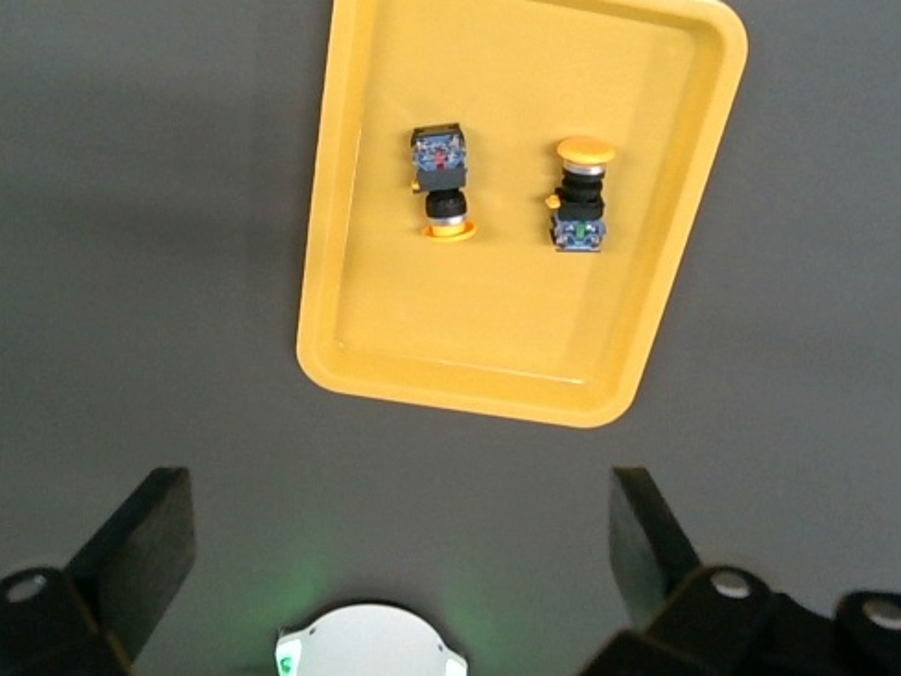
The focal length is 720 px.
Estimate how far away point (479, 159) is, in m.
0.511
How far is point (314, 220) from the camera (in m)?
0.502
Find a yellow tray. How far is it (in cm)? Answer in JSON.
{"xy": [492, 323], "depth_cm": 56.4}
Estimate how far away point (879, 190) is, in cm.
51.7
